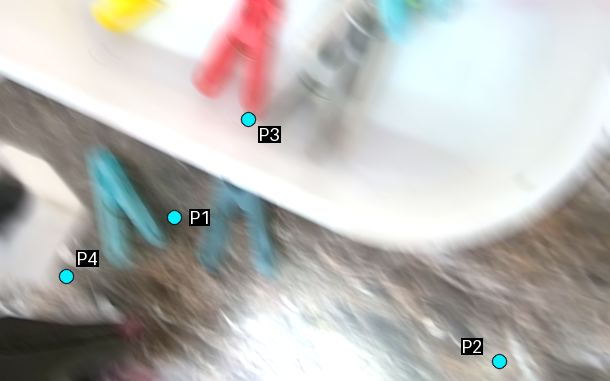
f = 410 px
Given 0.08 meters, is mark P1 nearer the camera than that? Nope.
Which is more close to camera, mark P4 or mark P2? mark P2
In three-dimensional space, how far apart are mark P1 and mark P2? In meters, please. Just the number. 0.153
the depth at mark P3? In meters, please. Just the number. 0.192
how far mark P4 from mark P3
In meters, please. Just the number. 0.141
